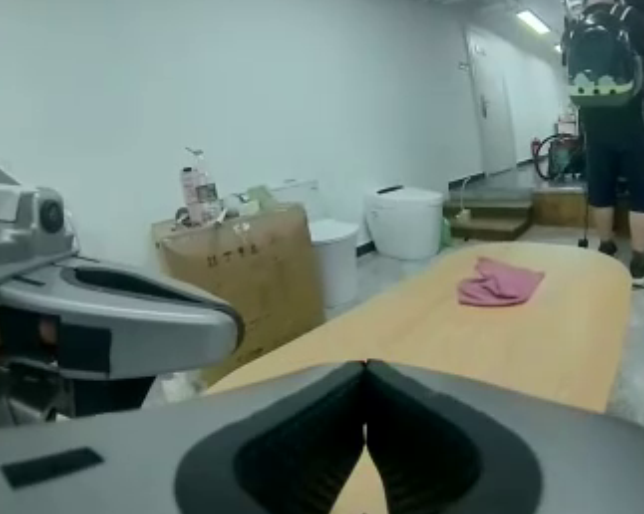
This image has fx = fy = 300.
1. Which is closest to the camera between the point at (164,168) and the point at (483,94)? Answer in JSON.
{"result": "point at (164,168)"}
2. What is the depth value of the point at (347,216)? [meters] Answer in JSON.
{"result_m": 2.27}
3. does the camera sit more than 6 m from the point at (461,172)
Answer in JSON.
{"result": false}
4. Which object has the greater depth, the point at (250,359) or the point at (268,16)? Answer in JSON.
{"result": "point at (268,16)"}
